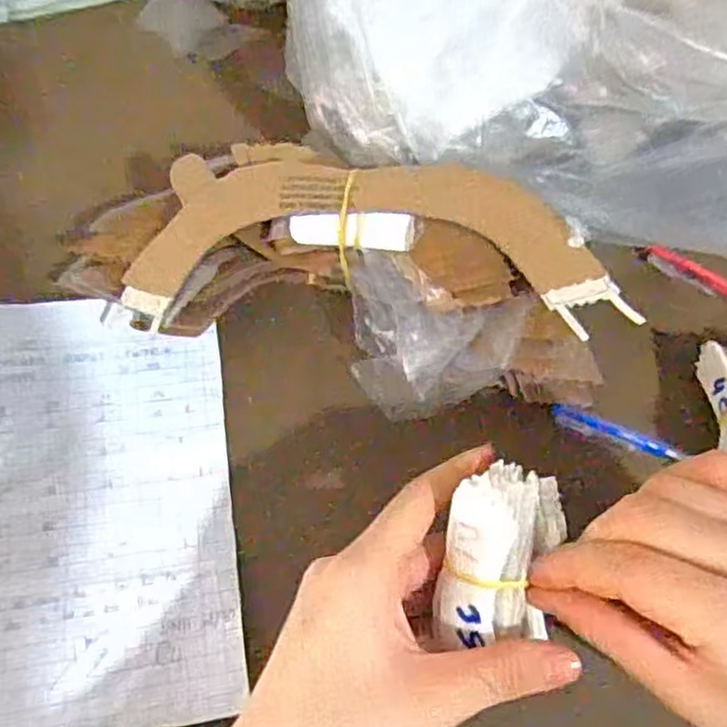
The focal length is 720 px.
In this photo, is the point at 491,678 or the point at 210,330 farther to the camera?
the point at 210,330

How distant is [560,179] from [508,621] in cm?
19.5

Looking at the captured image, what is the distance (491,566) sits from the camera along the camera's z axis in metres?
0.258

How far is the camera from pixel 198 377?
35.5 centimetres

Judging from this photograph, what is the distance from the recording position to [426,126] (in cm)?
31.4

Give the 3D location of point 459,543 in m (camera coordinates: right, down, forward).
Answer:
(0.035, 0.065, 0.262)

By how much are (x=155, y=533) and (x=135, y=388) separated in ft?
0.234

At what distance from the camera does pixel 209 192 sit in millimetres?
336

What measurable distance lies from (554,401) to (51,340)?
9.62 inches

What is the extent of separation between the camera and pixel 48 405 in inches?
13.44

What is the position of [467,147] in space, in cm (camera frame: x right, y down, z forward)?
(4.5, -9.3, 31.2)

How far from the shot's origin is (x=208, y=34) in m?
0.442

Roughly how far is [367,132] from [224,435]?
156 mm

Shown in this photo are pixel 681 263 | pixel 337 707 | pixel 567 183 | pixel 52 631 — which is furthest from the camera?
pixel 681 263

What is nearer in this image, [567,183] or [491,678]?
[491,678]

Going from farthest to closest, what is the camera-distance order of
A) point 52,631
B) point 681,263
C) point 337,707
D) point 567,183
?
point 681,263 > point 567,183 > point 52,631 > point 337,707

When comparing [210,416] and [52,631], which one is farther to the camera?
[210,416]

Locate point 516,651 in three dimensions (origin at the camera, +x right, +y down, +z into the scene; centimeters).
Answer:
(5.3, 10.0, 25.1)

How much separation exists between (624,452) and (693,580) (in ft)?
0.392

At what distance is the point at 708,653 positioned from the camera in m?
0.211

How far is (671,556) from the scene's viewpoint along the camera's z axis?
0.224 m

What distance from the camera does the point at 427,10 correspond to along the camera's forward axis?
11.75 inches

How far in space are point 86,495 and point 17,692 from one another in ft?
0.271
